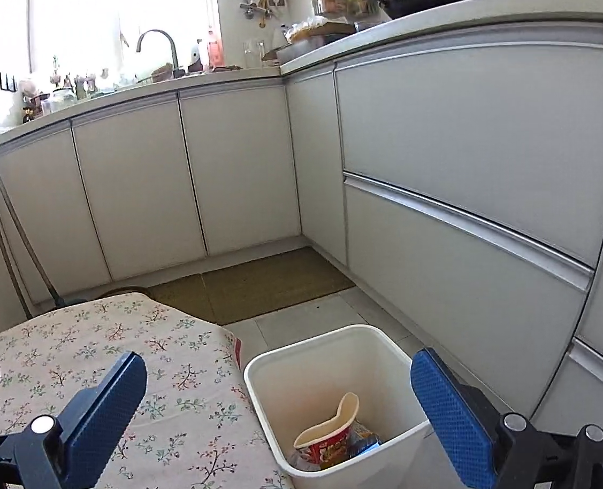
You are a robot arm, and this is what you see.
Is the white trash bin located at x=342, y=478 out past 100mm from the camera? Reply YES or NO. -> YES.
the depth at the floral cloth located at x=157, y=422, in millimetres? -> 356mm.
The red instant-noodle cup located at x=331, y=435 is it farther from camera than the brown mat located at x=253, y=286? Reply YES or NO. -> NO.
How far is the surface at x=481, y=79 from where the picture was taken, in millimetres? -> 424mm.
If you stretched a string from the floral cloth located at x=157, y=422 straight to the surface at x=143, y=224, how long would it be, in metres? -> 0.914m.
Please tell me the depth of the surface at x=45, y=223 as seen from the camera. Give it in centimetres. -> 94.8cm.
